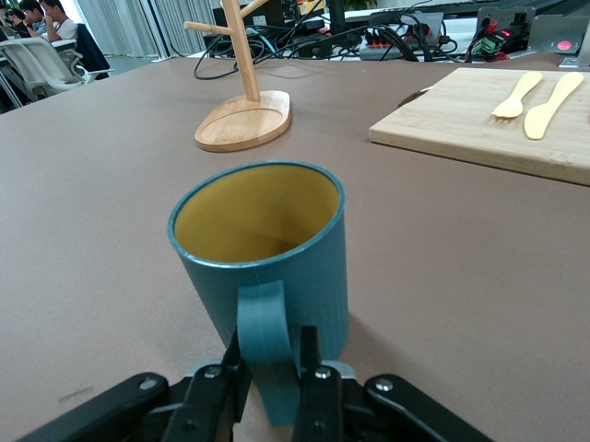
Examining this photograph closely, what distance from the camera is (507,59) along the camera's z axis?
0.61 meters

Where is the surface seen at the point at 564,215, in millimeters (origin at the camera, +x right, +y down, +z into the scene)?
(200, -7, 265)

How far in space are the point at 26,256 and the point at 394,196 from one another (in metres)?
0.36

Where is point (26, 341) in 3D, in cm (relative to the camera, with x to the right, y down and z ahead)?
(-19.7, 8.4, 25.7)

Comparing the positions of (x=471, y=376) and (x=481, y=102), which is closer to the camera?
(x=471, y=376)

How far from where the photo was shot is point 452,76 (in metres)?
0.51

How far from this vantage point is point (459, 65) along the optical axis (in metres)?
0.59

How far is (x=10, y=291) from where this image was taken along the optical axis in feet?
1.01

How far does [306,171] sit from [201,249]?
0.07m

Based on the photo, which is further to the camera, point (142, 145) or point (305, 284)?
point (142, 145)

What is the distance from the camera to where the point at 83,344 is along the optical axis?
244mm

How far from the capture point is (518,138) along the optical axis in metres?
0.33

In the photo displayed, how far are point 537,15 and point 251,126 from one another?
0.57 metres

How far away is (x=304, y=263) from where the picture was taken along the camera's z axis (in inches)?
5.57

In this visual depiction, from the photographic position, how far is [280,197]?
198 mm

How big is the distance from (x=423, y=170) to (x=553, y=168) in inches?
4.16

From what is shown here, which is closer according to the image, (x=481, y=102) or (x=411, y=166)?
(x=411, y=166)

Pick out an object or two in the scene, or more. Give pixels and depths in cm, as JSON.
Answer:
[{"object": "cup", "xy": [267, 249], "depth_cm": 21.5}, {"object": "rack", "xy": [245, 121], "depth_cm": 52.5}]
